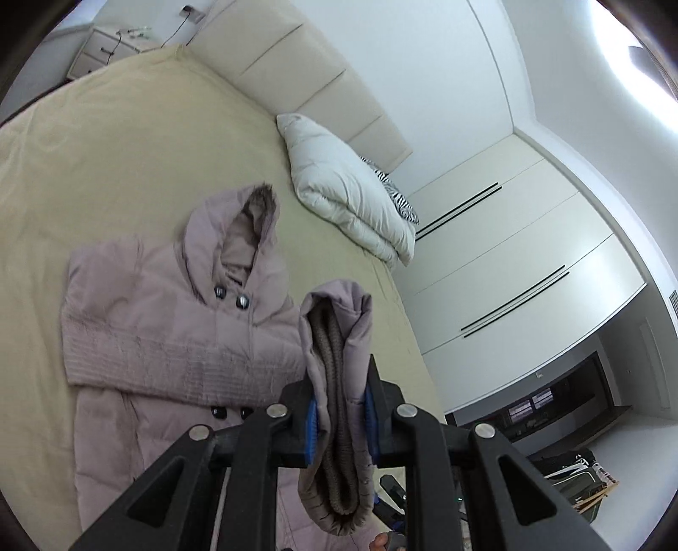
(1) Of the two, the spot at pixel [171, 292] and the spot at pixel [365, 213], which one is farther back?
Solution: spot at pixel [365, 213]
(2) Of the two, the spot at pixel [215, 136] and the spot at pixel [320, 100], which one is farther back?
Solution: spot at pixel [320, 100]
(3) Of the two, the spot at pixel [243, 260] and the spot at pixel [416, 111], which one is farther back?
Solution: spot at pixel [416, 111]
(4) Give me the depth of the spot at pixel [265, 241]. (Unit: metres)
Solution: 0.523
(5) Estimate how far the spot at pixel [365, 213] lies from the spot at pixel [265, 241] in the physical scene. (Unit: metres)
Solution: 0.682
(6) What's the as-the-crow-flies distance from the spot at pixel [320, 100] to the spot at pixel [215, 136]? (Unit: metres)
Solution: 0.939
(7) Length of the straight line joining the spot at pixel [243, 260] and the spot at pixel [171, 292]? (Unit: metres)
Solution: 0.185
